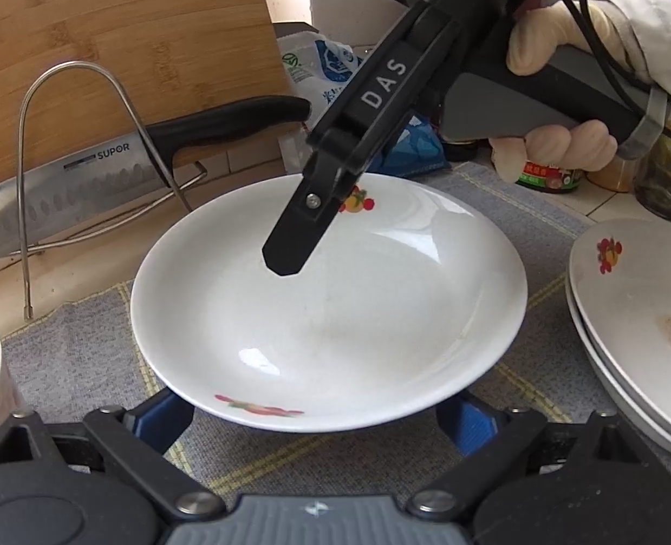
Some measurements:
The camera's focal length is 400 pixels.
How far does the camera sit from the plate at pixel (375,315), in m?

The camera is 0.177 m from the plate at pixel (375,315).

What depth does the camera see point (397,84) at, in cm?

11.7 cm from the camera.

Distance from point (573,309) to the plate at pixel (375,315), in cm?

Best guess: 9.4 cm.

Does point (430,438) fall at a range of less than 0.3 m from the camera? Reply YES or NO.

YES.

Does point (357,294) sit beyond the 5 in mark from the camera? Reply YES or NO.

YES.

